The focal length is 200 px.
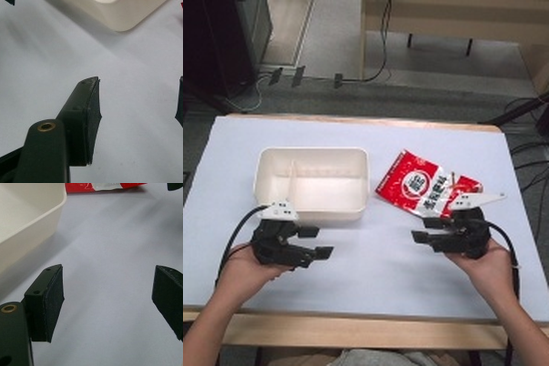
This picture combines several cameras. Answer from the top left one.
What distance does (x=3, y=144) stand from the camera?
8.62 inches

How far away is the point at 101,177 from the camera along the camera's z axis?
6.30 inches

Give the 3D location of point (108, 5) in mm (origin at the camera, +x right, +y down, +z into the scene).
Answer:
(16, -85, 195)

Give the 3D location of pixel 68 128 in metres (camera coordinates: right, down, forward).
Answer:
(-0.008, 0.014, 0.076)

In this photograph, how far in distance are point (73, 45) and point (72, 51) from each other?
11 millimetres

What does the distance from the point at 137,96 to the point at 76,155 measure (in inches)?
4.67

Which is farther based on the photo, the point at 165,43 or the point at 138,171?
the point at 165,43

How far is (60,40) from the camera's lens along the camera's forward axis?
276 millimetres

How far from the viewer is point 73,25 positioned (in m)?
0.28

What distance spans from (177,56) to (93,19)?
0.14 m

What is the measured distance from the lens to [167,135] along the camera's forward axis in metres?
0.15

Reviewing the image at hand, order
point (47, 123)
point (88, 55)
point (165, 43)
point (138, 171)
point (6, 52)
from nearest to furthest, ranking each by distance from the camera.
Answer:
point (47, 123), point (138, 171), point (165, 43), point (88, 55), point (6, 52)

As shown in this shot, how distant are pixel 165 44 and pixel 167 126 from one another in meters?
0.09

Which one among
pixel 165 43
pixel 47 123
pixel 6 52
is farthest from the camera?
pixel 6 52

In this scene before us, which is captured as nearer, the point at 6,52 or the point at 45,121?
the point at 45,121

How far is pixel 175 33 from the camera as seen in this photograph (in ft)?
0.68

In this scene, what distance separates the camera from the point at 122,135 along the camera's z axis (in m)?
0.17

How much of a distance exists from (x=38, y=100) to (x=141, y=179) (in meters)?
0.14

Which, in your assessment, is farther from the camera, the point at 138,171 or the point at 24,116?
the point at 24,116

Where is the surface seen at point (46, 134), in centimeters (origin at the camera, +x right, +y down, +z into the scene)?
(-1.5, 1.4, 7.0)

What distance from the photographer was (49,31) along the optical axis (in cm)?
29.6

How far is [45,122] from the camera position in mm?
75

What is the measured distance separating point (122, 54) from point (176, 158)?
12.5cm
